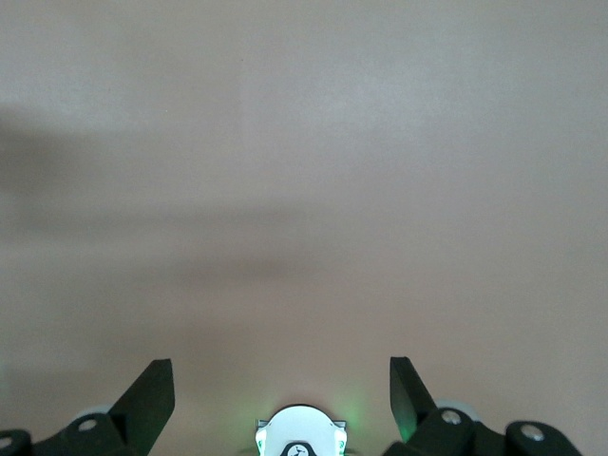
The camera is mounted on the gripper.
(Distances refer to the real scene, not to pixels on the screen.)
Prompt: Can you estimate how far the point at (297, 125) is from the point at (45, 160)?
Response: 46.3 cm

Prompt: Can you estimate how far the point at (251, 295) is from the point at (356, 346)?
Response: 23.3 cm

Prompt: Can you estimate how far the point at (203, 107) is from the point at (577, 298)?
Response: 77.8 cm

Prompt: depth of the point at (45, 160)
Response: 66.0 cm

